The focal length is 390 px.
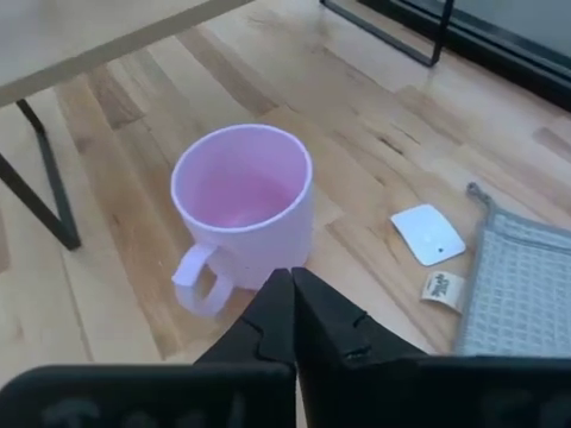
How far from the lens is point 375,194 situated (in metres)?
0.329

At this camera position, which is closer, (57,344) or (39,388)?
(39,388)

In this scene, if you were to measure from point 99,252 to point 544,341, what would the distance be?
32.1 centimetres

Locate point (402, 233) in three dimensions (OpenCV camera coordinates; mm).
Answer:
(88, 15, 304)

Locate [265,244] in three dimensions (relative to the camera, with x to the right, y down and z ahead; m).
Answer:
(-0.012, 0.017, 0.223)

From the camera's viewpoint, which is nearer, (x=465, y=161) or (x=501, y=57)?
(x=465, y=161)

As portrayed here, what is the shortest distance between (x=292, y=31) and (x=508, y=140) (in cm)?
28.9

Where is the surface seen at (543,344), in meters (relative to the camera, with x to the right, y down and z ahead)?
(0.151, 0.077, 0.241)

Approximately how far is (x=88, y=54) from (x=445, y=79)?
1.121 feet

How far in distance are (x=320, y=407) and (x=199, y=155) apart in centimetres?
20.0

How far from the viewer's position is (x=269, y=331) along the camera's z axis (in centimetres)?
6.8

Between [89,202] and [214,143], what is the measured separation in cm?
16.9

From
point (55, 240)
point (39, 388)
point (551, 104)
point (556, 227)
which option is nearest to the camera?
point (39, 388)

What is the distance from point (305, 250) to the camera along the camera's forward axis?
0.895ft

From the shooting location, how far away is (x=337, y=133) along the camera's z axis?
37.7 cm

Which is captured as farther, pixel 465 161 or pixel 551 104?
pixel 551 104

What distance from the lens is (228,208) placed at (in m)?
0.295

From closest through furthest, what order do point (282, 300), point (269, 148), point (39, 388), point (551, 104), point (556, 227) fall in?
point (39, 388) → point (282, 300) → point (269, 148) → point (556, 227) → point (551, 104)

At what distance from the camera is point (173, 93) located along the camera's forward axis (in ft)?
1.439

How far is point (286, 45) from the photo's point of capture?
47.7 centimetres

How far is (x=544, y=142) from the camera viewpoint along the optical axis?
350 millimetres

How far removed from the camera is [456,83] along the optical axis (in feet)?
1.334

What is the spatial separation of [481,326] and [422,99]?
23.5 cm
